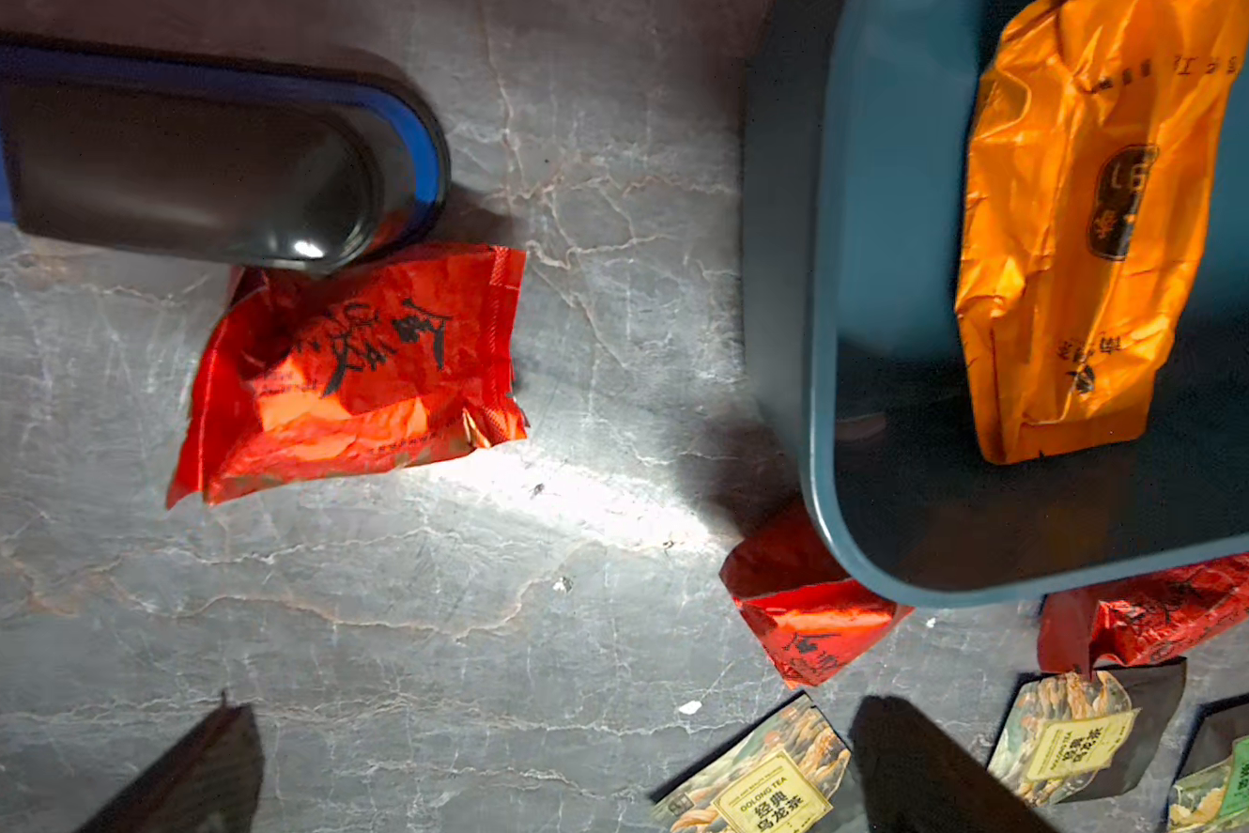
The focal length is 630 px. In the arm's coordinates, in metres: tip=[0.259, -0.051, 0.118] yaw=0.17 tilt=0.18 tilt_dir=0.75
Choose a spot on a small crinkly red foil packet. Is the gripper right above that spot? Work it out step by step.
Small crinkly red foil packet: at (356, 369)
Where the gripper would land: (510, 441)
Gap right in the picture: about -0.035 m
Gap up in the picture: about 0.032 m
Picture right, in the arm's axes = (cos(yaw), sin(yaw)) = (cos(0.17), sin(0.17)) = (0.986, 0.169)
Picture up, in the arm's axes = (-sin(yaw), cos(yaw)) = (-0.169, 0.986)
Move = gap right * picture right + gap up * picture up = -0.035 * (0.986, 0.169) + 0.032 * (-0.169, 0.986) = (-0.040, 0.026) m
New position = tip + move = (0.259, -0.051) + (-0.040, 0.026) = (0.219, -0.025) m
Distance to move = sqrt((-0.040)^2 + 0.026^2) = 0.048 m
Lined up (within 0.02 m)? 0.048 >= 0.02, so no
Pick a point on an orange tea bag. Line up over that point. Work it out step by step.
Orange tea bag: at (1114, 68)
Where the gripper would land: (510, 441)
Gap right in the picture: about 0.155 m
Gap up in the picture: about 0.091 m
Picture right, in the arm's axes = (cos(yaw), sin(yaw)) = (cos(0.17), sin(0.17)) = (0.986, 0.169)
Picture up, in the arm's axes = (-sin(yaw), cos(yaw)) = (-0.169, 0.986)
Move = gap right * picture right + gap up * picture up = 0.155 * (0.986, 0.169) + 0.091 * (-0.169, 0.986) = (0.137, 0.116) m
New position = tip + move = (0.259, -0.051) + (0.137, 0.116) = (0.396, 0.065) m
Distance to move = sqrt(0.137^2 + 0.116^2) = 0.180 m
Lined up already (within 0.02 m)? 0.180 >= 0.02, so no
